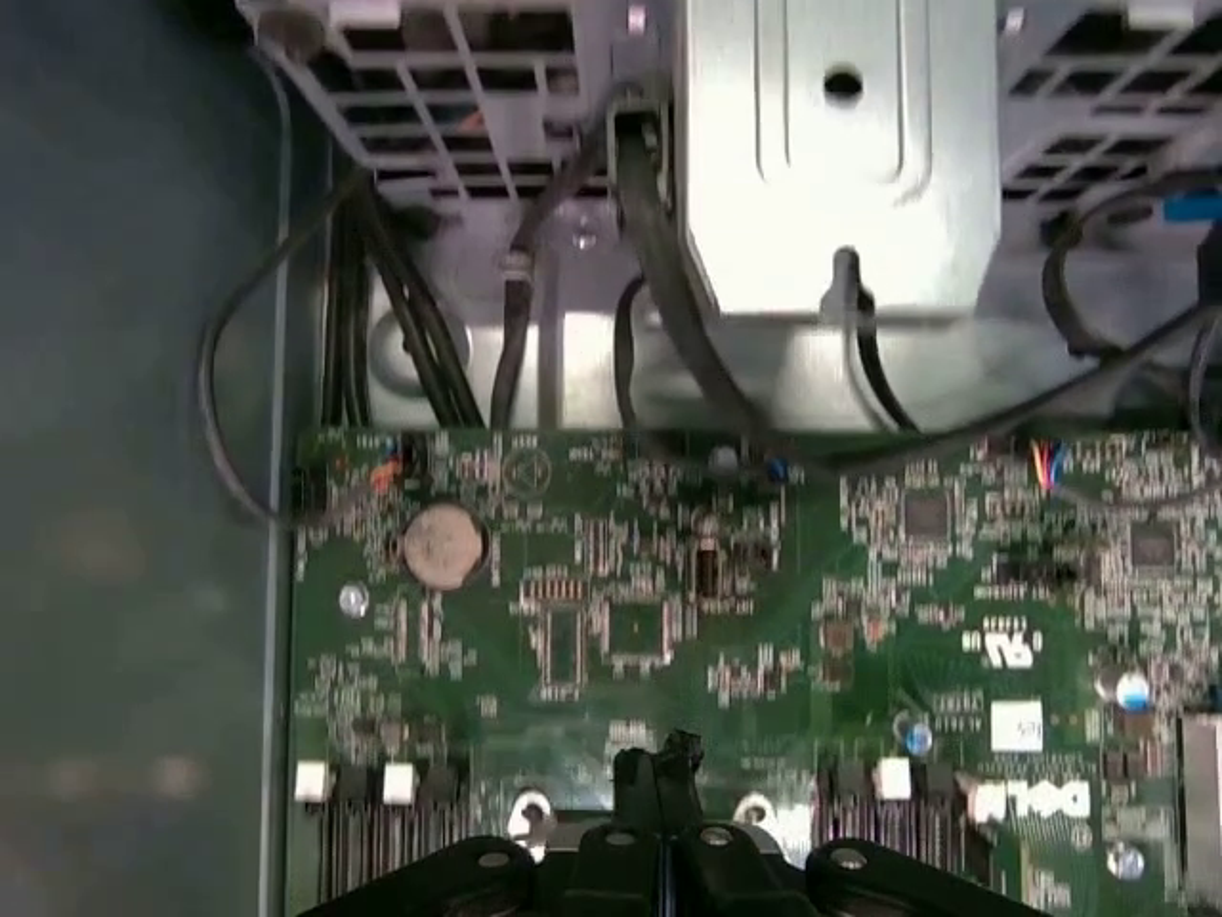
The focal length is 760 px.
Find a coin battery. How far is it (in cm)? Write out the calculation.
Location: (442, 547)
Edge pixels: (413, 575), (472, 516)
Apparent size = sqrt((472 - 413)**2 + (575 - 516)**2) = 83 px
Actual size ~ 2.1 cm
Distance from the camera = focal length * actual size / apparent size = 760 * 2.1 / 83 = 19.2 cm
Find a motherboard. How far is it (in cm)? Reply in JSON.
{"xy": [631, 631], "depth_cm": 19.6}
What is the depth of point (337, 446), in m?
0.199
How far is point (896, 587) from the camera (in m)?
0.196
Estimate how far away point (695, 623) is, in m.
0.196
